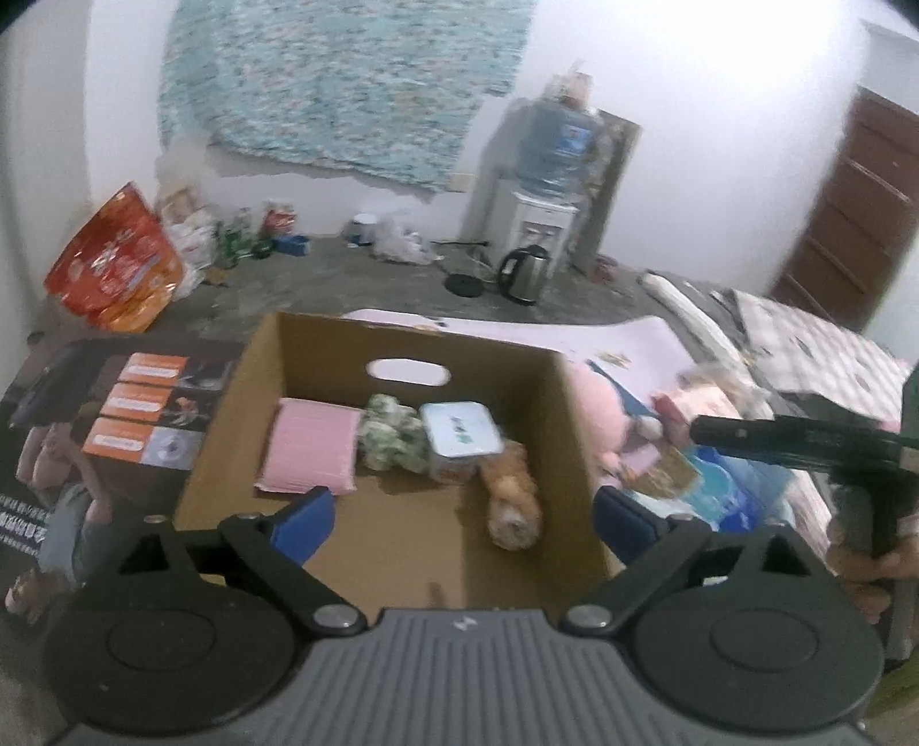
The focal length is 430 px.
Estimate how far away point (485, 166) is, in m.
1.642
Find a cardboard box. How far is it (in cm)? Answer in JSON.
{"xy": [409, 540], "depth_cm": 36.4}
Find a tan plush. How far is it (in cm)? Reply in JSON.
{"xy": [515, 514], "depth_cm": 36.0}
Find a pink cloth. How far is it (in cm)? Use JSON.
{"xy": [314, 436], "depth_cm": 38.6}
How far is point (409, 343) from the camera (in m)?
0.407
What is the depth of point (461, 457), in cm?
37.5
